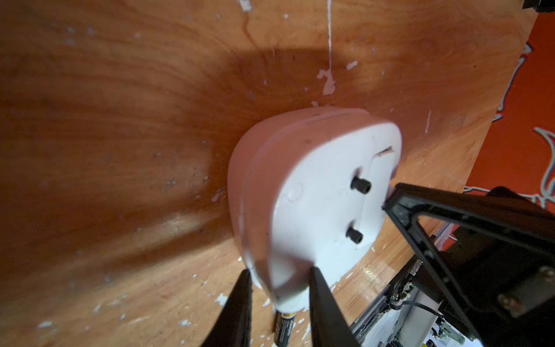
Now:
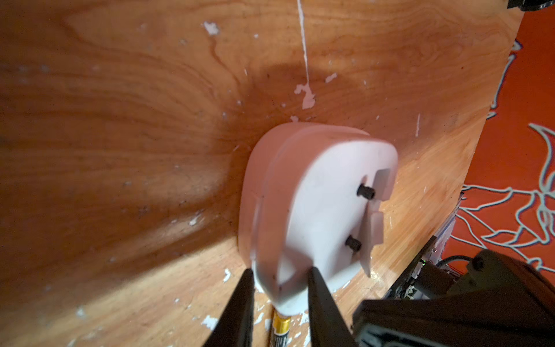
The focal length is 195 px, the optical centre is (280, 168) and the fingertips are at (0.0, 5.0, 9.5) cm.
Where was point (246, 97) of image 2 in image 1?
[272, 78]
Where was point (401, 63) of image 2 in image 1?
[418, 56]
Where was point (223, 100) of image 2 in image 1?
[251, 78]
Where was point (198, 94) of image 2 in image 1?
[228, 71]
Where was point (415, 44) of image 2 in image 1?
[433, 38]
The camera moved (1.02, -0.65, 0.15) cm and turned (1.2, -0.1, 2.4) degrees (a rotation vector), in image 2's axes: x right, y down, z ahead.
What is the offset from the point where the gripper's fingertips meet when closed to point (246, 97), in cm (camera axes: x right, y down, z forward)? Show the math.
In image 1: (272, 78)
Lens distortion: small
Without the rotation = (272, 78) rotated by (-1.2, 0.1, -2.4) degrees = (269, 83)
Disparity in x = 269 - 246 = 23 px
Pixels from centre = 269 - 280 = -11 px
Depth = (focal length * move right - pixels from centre * move ahead) / disparity = (195 * 1.02 - (-11) * 0.15) / 23 = (198.9 - (-1.65)) / 23 = 200.55 / 23 = 8.7 cm
Right of the camera: about -1.5 cm
Down from the camera: about -3.0 cm
From the fingertips = (right, down, depth) - fingertips = (-1.5, -3.0, 8.7) - (0.0, 5.0, 9.5) = (-1.5, -8.0, -0.8) cm
Between the fingers? no
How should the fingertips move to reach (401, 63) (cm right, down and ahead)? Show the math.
In image 1: (418, 56)
Lens distortion: small
Without the rotation = (418, 56) rotated by (-1.2, 0.1, -2.4) degrees = (412, 56)
Disparity in x = 412 - 401 = 11 px
Pixels from centre = 412 - 280 = 132 px
Depth = (focal length * move right - pixels from centre * move ahead) / disparity = (195 * 1.02 - 132 * 0.15) / 11 = (198.9 - 19.8) / 11 = 179.1 / 11 = 16.3 cm
Right of the camera: about 10.1 cm
Down from the camera: about -8.2 cm
From the fingertips = (right, down, depth) - fingertips = (10.1, -8.2, 16.3) - (0.0, 5.0, 9.5) = (10.1, -13.2, 6.8) cm
Between the fingers? no
